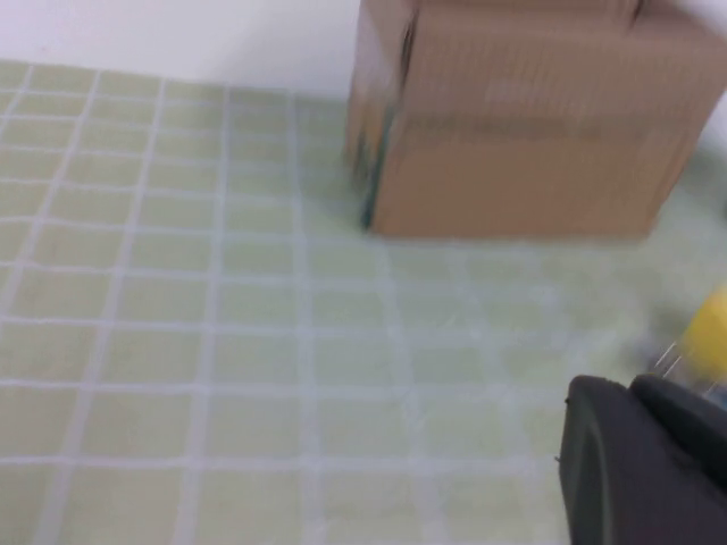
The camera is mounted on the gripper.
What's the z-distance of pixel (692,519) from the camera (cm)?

6.8cm

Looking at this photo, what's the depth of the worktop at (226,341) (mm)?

341mm

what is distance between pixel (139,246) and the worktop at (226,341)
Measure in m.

0.089m

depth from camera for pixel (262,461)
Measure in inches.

11.4in

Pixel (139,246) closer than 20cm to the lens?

no

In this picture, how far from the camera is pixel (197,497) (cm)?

27.2cm

